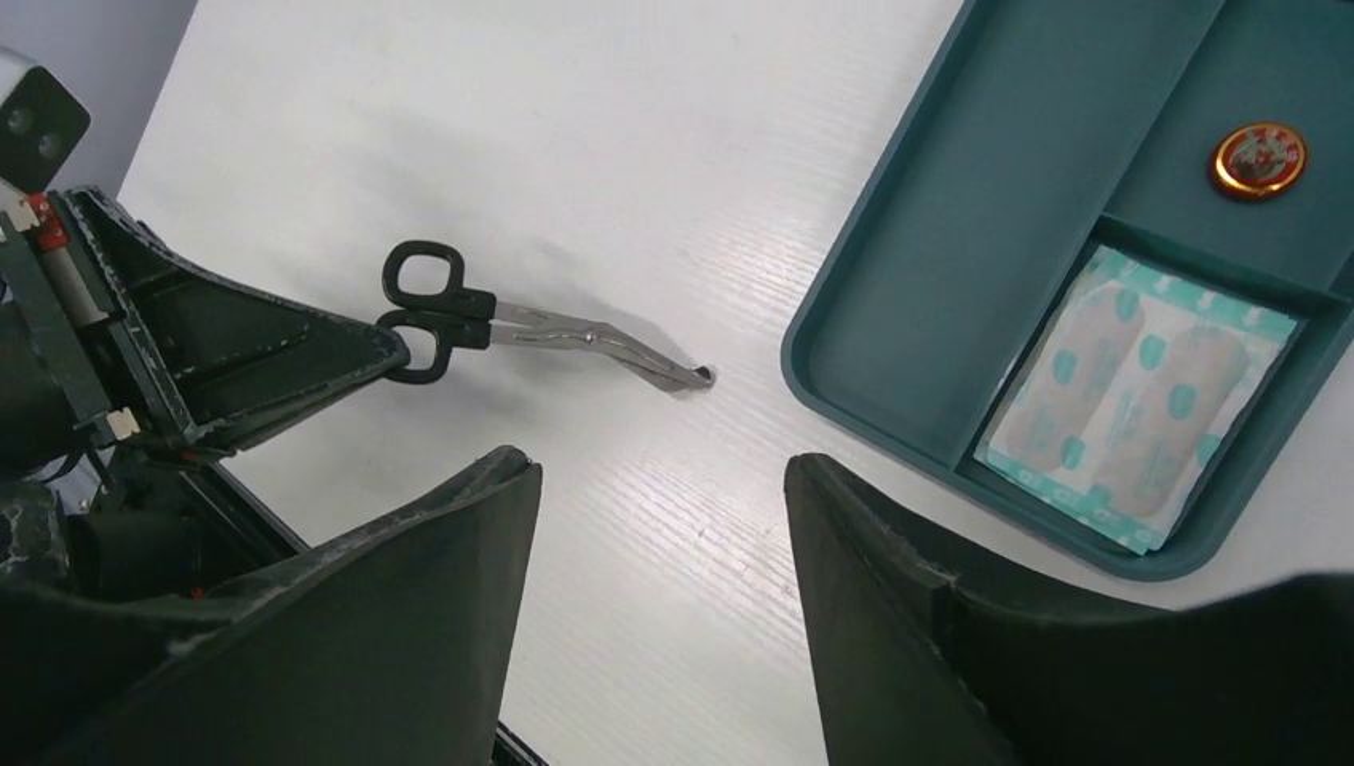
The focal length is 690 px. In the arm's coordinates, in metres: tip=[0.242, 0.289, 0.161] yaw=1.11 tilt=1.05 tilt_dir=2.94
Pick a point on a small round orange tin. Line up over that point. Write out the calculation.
Small round orange tin: pixel (1257, 157)
Going straight down, the gripper lands at: (814, 465)
Offset right in the picture ~ 0.156 m
Offset up in the picture ~ 0.106 m
Picture right, in the arm's axes = (cos(yaw), sin(yaw)) = (cos(1.11), sin(1.11)) = (0.445, 0.896)
Picture up, in the arm's axes = (-sin(yaw), cos(yaw)) = (-0.896, 0.445)
Move = offset right * picture right + offset up * picture up = 0.156 * (0.445, 0.896) + 0.106 * (-0.896, 0.445) = (-0.026, 0.187) m
New position = tip + move = (0.242, 0.289) + (-0.026, 0.187) = (0.216, 0.476) m
Length of the move = sqrt((-0.026)**2 + 0.187**2) = 0.189 m
Lined up to begin with (within 0.02 m)? 0.189 >= 0.02, so no
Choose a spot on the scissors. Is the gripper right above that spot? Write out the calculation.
Scissors: pixel (542, 332)
Going straight down, the gripper lands at: (814, 465)
Offset right in the picture ~ -0.118 m
Offset up in the picture ~ 0.061 m
Picture right, in the arm's axes = (cos(yaw), sin(yaw)) = (cos(1.11), sin(1.11)) = (0.445, 0.896)
Picture up, in the arm's axes = (-sin(yaw), cos(yaw)) = (-0.896, 0.445)
Move = offset right * picture right + offset up * picture up = -0.118 * (0.445, 0.896) + 0.061 * (-0.896, 0.445) = (-0.107, -0.079) m
New position = tip + move = (0.242, 0.289) + (-0.107, -0.079) = (0.135, 0.210) m
Length of the move = sqrt((-0.107)**2 + (-0.079)**2) = 0.133 m
Lined up (within 0.02 m)? 0.133 >= 0.02, so no
